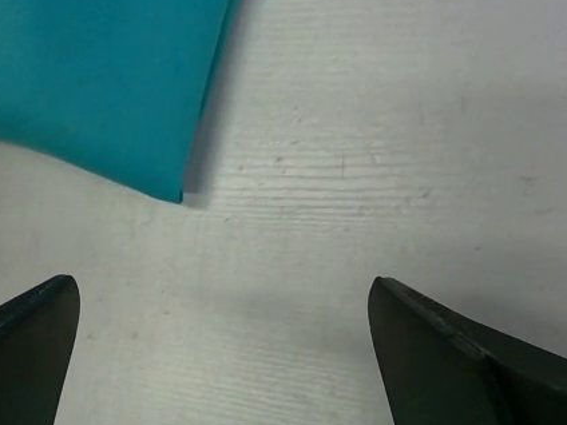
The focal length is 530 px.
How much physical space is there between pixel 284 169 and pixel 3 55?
0.156 m

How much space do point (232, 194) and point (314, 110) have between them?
5.2 centimetres

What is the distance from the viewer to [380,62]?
226mm

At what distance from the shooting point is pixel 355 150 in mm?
226

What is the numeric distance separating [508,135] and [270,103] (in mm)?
97

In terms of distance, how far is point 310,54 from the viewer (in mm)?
232

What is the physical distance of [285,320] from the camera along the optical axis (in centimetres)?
22.8

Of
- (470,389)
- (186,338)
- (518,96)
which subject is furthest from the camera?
(186,338)

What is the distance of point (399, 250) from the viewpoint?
0.723ft

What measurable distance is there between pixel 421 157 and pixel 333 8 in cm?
7.5

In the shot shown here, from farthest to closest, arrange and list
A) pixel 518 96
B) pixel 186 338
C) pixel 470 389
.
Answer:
pixel 186 338 → pixel 518 96 → pixel 470 389

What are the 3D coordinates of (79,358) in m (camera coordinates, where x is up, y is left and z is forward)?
(-0.072, 0.100, 0.248)

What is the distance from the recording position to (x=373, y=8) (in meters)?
0.228

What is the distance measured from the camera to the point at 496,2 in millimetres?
218

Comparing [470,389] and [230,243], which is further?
[230,243]

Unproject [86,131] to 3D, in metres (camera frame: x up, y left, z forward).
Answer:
(0.037, 0.091, 0.234)

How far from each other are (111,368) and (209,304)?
0.195 ft

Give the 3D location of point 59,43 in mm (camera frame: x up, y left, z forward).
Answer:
(83, 109, 246)

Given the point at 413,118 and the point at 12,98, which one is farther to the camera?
the point at 12,98

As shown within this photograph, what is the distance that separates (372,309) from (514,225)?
0.094 meters

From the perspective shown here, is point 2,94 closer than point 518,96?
No

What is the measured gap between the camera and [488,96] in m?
0.217

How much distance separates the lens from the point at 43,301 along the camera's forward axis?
0.118 metres
